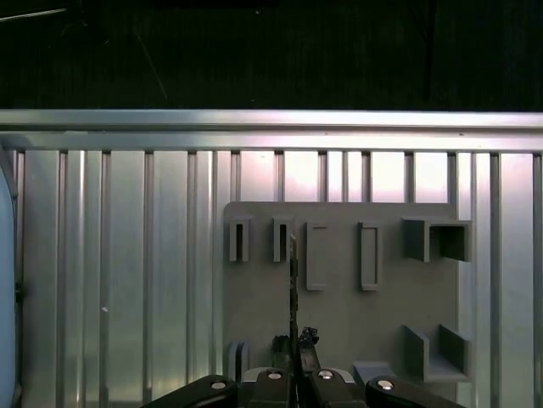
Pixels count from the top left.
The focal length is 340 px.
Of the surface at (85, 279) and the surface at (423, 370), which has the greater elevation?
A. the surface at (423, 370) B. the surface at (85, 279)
A.
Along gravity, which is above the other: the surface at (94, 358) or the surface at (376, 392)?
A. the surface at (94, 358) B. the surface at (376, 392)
B.
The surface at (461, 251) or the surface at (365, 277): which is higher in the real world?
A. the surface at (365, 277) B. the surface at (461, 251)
B.
